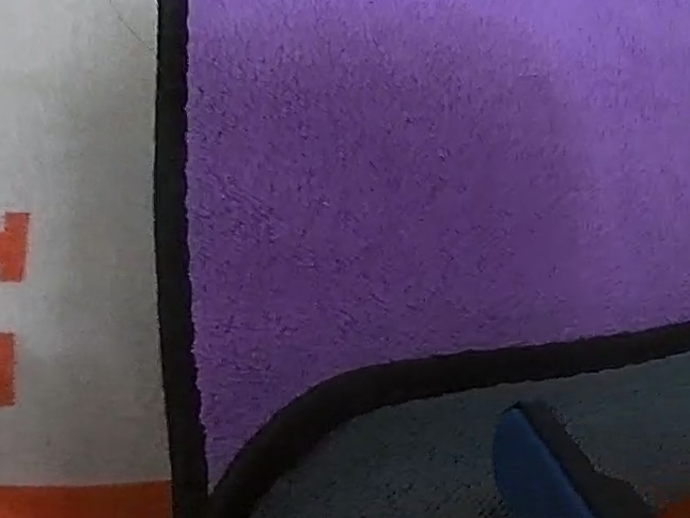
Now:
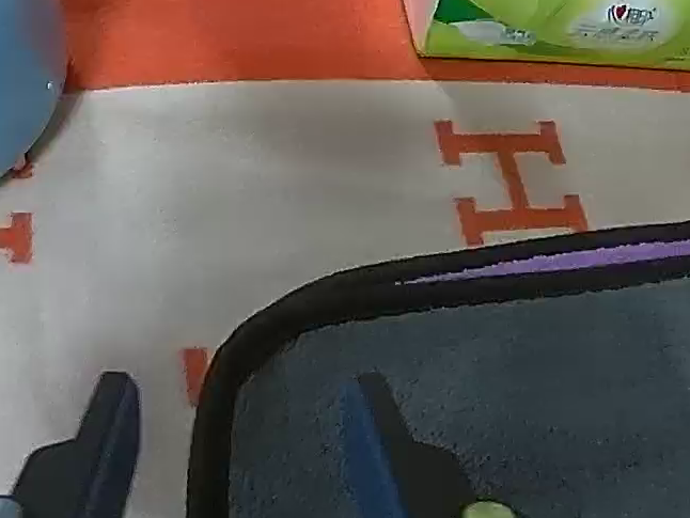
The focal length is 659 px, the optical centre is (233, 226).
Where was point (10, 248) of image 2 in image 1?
out of view
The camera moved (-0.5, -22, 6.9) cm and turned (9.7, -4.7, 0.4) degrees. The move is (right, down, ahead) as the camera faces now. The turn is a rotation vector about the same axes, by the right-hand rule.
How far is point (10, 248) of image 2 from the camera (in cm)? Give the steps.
In image 1: out of view, so can't triangulate
Estimated depth ≈ 18.9 cm
